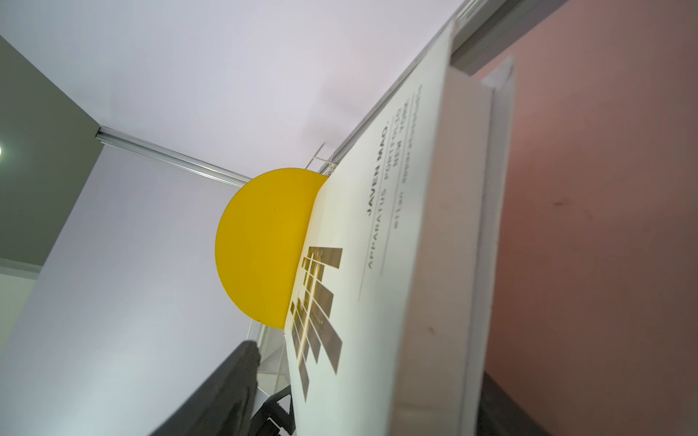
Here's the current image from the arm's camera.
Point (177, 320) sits 25.7 inches from the camera.
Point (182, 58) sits 13.4 inches from the camera.
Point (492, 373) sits 3.9 inches from the camera.
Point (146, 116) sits 20.7 inches from the camera.
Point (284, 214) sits 13.1 inches from the camera.
